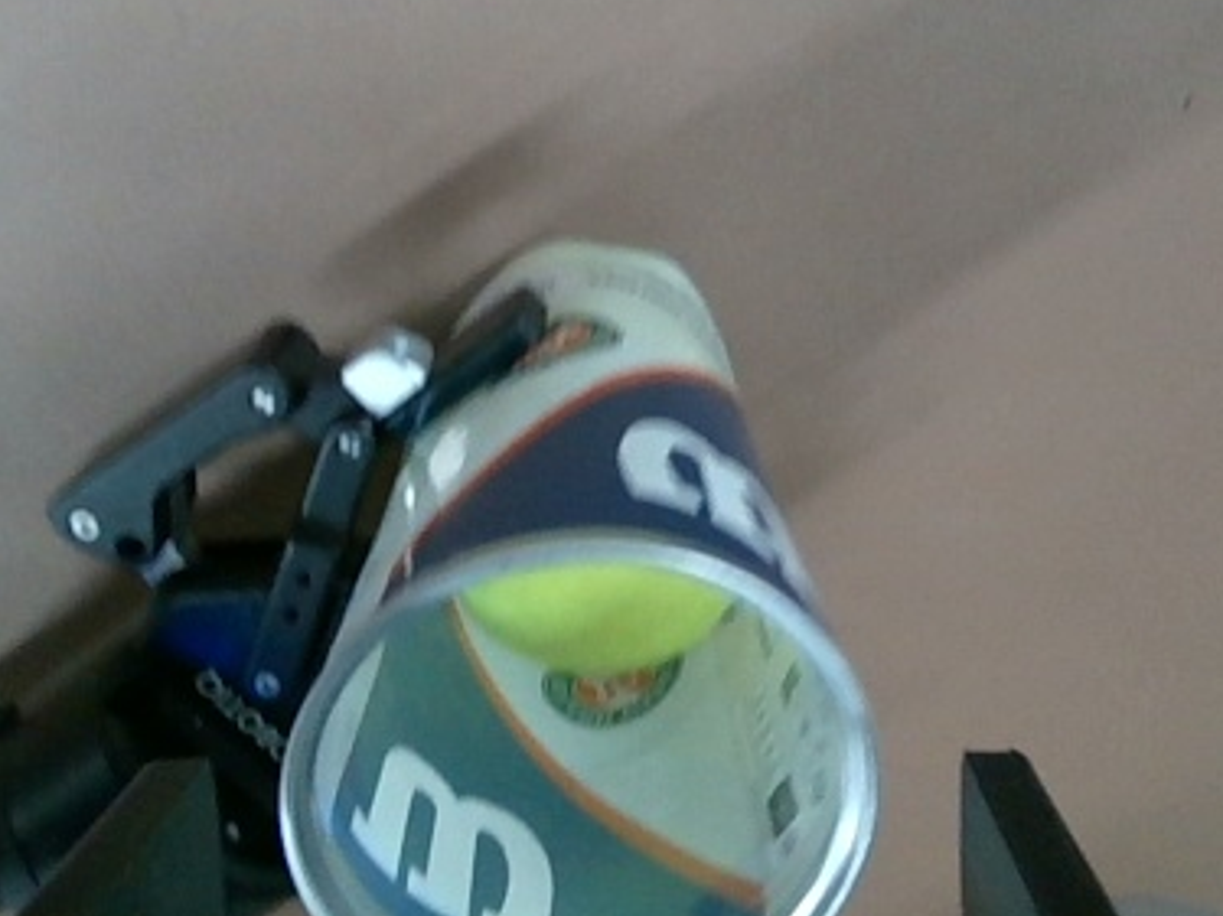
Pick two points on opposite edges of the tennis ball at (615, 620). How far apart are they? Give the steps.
Actual size ≈ 4.1 cm
Opposite edges: (482, 631), (726, 612)
Size in pixels = √((726 − 482)² + (631 − 612)²) = 245 px
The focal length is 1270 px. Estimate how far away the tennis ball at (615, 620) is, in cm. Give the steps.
Depth = focal length × actual size ÷ size in pixels = 1270 × 4.1 ÷ 245 = 21.3 cm
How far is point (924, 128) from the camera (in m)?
0.350
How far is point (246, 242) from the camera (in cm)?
34.0
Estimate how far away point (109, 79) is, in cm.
31.9
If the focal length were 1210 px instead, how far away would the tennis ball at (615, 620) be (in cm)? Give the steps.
Depth = focal length × actual size ÷ size in pixels = 1210 × 4.1 ÷ 245 = 20.2 cm
